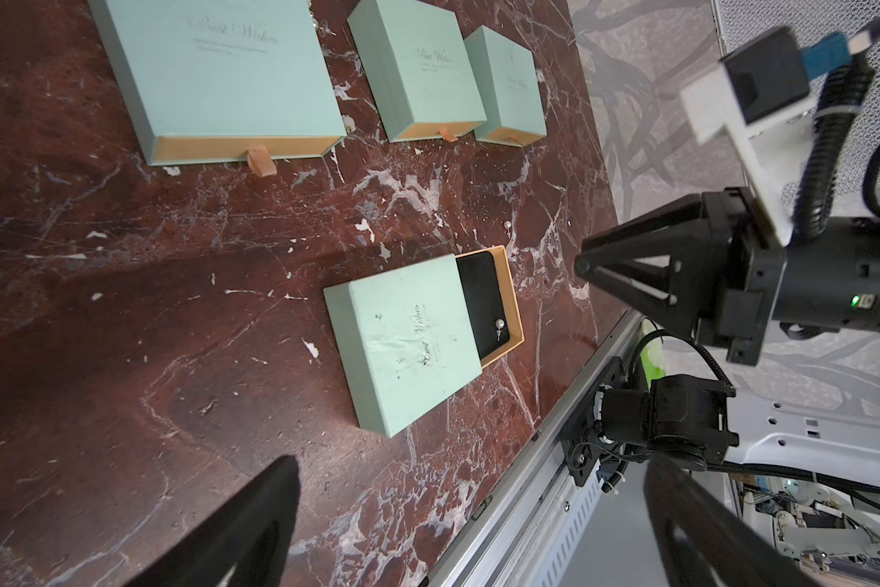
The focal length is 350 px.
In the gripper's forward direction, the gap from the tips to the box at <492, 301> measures 21.8 centimetres.
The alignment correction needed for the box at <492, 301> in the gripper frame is 2.0 centimetres to the right and 7.7 centimetres down.
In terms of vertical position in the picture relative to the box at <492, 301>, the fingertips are further down.
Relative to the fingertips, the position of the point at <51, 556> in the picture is lower.
